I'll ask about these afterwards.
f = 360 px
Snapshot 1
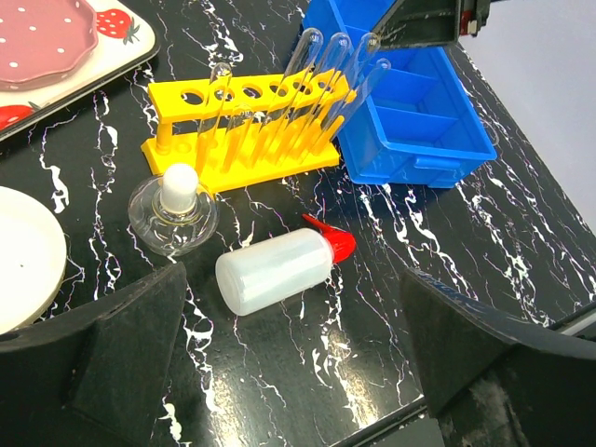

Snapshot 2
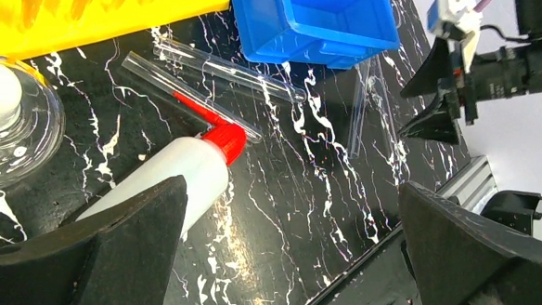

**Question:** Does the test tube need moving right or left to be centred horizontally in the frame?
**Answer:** Right

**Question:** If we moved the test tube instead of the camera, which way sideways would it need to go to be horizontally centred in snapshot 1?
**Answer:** Right

